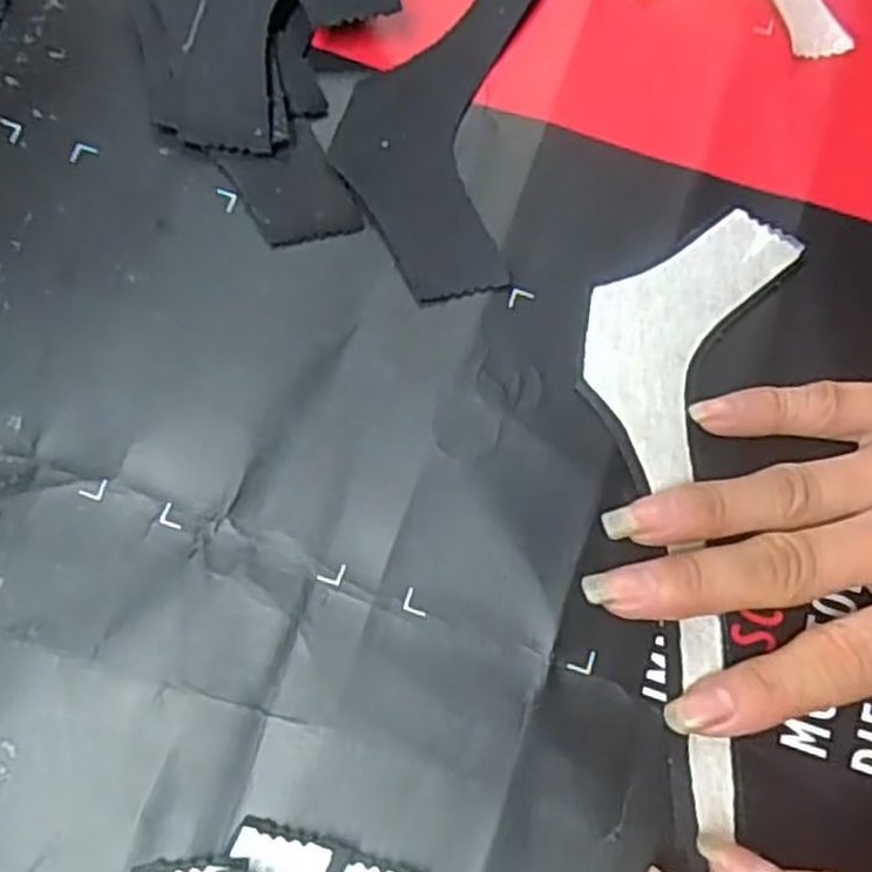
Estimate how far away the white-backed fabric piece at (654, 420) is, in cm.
24.5
